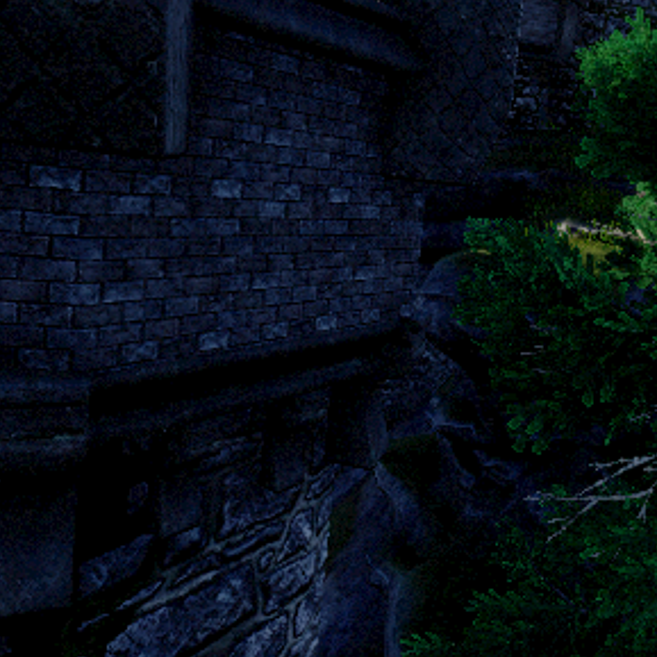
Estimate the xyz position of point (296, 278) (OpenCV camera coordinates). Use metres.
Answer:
(-0.21, -0.37, 5.21)

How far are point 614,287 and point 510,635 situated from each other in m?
10.2

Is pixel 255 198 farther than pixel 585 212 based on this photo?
No

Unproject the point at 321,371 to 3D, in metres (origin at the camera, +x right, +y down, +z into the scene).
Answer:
(-0.03, 0.32, 5.87)

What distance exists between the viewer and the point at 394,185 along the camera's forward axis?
5828 mm

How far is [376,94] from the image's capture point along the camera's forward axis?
5408 millimetres

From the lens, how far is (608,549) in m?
4.86

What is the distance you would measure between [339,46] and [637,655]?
4133 mm

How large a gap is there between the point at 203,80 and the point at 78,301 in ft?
4.72

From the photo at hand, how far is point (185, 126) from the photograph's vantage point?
4026 millimetres

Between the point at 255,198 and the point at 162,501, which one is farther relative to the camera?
the point at 162,501

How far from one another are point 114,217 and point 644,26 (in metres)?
3.54

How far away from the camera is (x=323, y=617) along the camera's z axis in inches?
697

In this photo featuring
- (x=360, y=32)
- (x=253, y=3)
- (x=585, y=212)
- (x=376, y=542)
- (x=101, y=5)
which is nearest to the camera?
(x=101, y=5)

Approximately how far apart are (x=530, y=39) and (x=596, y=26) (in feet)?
16.6

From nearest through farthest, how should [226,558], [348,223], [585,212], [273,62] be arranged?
1. [273,62]
2. [348,223]
3. [226,558]
4. [585,212]

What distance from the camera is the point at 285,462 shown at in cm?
608

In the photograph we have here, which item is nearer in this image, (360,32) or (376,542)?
(360,32)

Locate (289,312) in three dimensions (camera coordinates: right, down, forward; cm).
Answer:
(-26, -13, 524)

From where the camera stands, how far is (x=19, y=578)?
14.3 feet

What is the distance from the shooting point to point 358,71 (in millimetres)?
5196

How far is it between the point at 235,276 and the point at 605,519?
4807 mm

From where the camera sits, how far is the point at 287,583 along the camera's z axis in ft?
22.0
